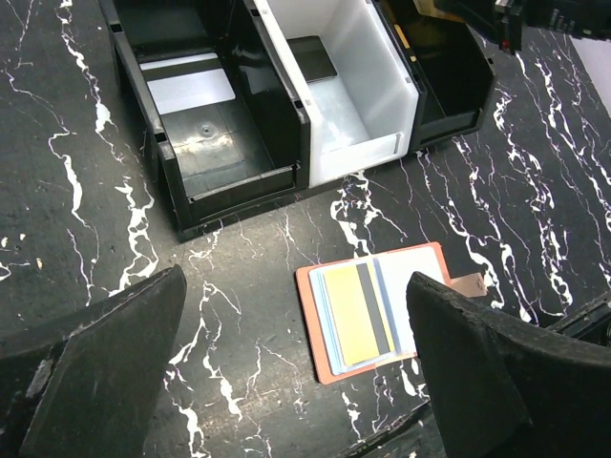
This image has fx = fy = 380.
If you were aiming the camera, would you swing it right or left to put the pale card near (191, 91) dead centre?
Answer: left
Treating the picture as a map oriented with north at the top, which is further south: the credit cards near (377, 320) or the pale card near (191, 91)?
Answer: the credit cards
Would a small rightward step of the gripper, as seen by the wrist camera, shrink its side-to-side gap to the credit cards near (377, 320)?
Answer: yes
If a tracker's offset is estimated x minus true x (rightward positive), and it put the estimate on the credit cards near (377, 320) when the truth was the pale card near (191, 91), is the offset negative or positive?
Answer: positive
